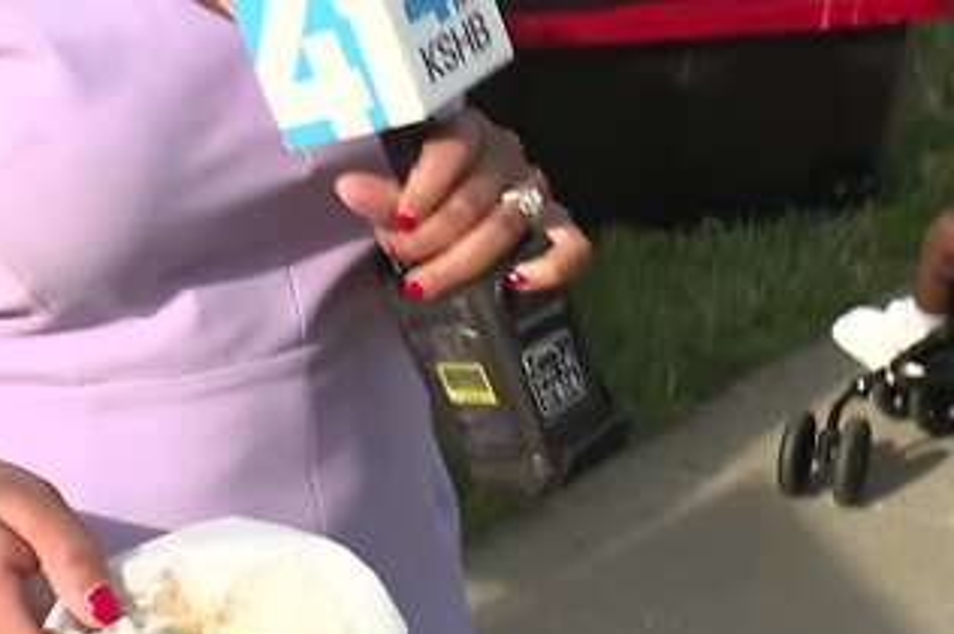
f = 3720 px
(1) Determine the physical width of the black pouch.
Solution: 0.07 m
